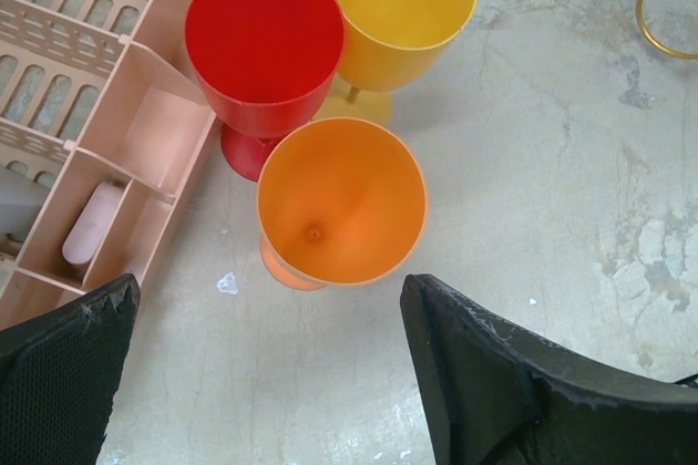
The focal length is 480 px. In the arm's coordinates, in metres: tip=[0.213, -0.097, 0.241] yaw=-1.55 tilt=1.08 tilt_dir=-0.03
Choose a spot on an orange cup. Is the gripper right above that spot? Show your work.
Orange cup: pixel (341, 183)
Spot straight below the gripper: (266, 307)
Gap right in the picture ≈ 0.044 m
Gap up in the picture ≈ 0.073 m
Picture right, in the arm's axes = (cos(yaw), sin(yaw)) = (cos(-1.55), sin(-1.55)) = (0.021, -1.000)
Picture up, in the arm's axes = (-sin(yaw), cos(yaw)) = (1.000, 0.021)
Move = gap right × picture right + gap up × picture up = 0.044 × (0.021, -1.000) + 0.073 × (1.000, 0.021) = (0.074, -0.042) m
Target = tip + move = (0.213, -0.097) + (0.074, -0.042) = (0.287, -0.139) m
Distance to move = √(0.074² + (-0.042)²) = 0.085 m
Lined up (within 0.02 m)? 0.085 ≥ 0.02, so no
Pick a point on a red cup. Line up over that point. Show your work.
Red cup: pixel (264, 28)
Spot straight below the gripper: (266, 307)
Gap right in the picture ≈ -0.008 m
Gap up in the picture ≈ 0.151 m
Picture right, in the arm's axes = (cos(yaw), sin(yaw)) = (cos(-1.55), sin(-1.55)) = (0.021, -1.000)
Picture up, in the arm's axes = (-sin(yaw), cos(yaw)) = (1.000, 0.021)
Move = gap right × picture right + gap up × picture up = -0.008 × (0.021, -1.000) + 0.151 × (1.000, 0.021) = (0.151, 0.011) m
Target = tip + move = (0.213, -0.097) + (0.151, 0.011) = (0.364, -0.086) m
Distance to move = √(0.151² + 0.011²) = 0.151 m
Lined up already (within 0.02 m)? 0.151 ≥ 0.02, so no
